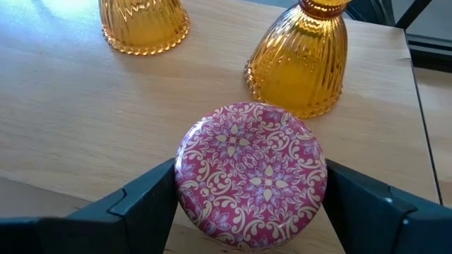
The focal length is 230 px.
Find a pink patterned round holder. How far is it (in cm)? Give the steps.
Location: (251, 169)
Edge pixels: (197, 121), (303, 228)
Apparent size = √((303 − 197)² + (228 − 121)²) = 151 px
True size ≈ 5.7 cm
Distance from the camera = focal length × true size ÷ apparent size = 230 × 5.7 ÷ 151 = 8.7 cm
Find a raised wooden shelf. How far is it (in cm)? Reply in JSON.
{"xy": [63, 121], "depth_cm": 14.4}
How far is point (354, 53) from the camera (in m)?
0.185
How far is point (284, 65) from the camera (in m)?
0.137
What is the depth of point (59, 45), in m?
0.174
